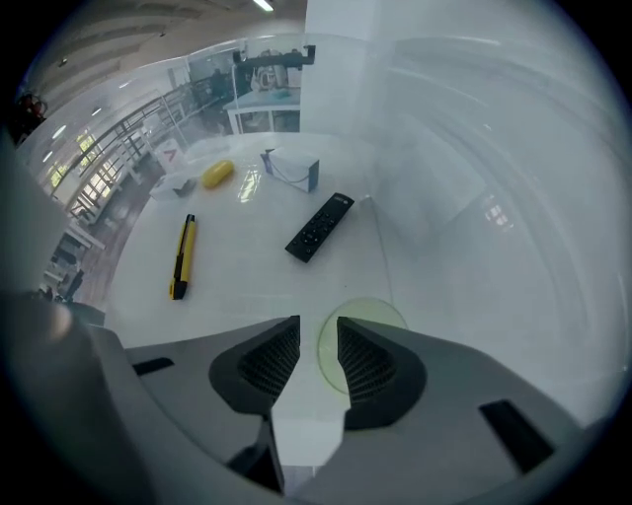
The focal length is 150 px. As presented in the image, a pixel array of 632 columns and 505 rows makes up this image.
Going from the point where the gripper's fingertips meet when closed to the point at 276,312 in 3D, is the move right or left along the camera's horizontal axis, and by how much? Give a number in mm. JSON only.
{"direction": "left", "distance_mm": 49}

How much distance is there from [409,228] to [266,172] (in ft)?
1.115

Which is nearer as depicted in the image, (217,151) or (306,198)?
(306,198)

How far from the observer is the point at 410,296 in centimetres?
21.4

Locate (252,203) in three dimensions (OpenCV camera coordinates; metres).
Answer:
(-0.129, -0.091, 0.278)

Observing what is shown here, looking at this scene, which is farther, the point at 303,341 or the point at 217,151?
the point at 217,151

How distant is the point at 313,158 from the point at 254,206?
0.485 ft

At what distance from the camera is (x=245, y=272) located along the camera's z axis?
0.710 ft

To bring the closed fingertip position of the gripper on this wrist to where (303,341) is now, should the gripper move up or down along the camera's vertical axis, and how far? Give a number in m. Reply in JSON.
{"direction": "down", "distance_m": 0.071}

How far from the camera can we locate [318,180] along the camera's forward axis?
1.037 feet

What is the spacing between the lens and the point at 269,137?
410 millimetres

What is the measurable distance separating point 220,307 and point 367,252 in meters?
0.247

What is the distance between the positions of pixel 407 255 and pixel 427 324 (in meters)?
0.122

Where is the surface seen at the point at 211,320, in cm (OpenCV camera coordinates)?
(-15.4, 10.4, 18.0)

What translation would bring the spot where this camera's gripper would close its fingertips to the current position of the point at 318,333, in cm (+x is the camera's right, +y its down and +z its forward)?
(0.9, 6.2, 8.0)

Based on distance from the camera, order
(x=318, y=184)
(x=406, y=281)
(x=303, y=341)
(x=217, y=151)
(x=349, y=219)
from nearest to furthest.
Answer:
(x=303, y=341), (x=406, y=281), (x=349, y=219), (x=318, y=184), (x=217, y=151)

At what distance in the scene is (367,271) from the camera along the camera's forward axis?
23.0 cm

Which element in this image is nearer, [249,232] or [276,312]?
[276,312]

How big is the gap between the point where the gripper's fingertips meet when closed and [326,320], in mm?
102

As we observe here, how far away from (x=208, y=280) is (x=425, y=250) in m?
0.388

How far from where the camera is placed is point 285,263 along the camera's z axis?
0.746 feet

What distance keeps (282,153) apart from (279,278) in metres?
0.238

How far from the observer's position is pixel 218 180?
294mm

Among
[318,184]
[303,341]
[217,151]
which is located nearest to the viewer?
[303,341]

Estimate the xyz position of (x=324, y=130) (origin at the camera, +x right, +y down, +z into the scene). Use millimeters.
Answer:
(24, -391, 417)

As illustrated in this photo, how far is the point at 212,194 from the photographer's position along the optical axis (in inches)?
11.28

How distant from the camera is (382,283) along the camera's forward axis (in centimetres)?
22.2
